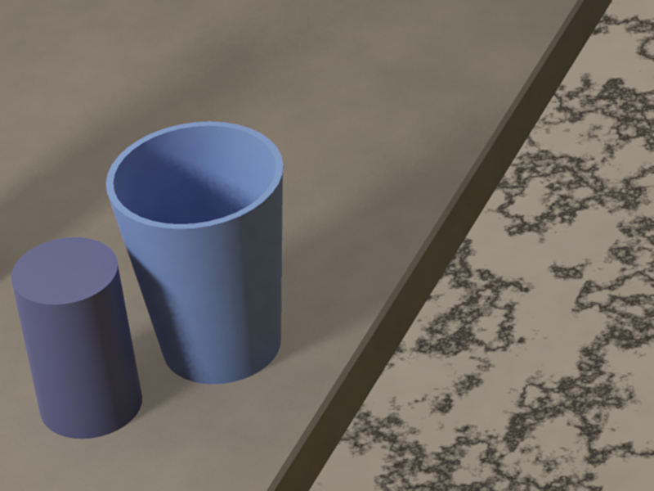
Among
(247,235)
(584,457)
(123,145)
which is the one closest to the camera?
(247,235)

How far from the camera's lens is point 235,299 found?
4.025 ft

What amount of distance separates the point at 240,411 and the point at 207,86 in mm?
247

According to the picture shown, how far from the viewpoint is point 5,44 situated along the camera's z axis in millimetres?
1488

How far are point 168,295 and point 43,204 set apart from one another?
6.66 inches

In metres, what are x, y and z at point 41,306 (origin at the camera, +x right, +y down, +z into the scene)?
(-0.118, 0.025, 1.198)

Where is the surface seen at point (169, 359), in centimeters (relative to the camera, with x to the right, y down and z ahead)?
(-6.8, 5.0, 126.4)

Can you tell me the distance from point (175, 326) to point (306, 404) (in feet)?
0.214

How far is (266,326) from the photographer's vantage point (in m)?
1.251

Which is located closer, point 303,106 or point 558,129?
point 303,106

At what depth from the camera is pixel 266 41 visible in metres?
1.467

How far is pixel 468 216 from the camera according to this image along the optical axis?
1368 millimetres

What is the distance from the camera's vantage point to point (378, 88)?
1.424 meters

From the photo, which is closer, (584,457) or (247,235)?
(247,235)

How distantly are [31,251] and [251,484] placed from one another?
0.444ft

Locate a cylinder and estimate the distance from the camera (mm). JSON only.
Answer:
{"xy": [77, 337], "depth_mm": 1207}

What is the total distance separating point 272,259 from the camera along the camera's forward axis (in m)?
1.232

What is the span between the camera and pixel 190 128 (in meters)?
1.251
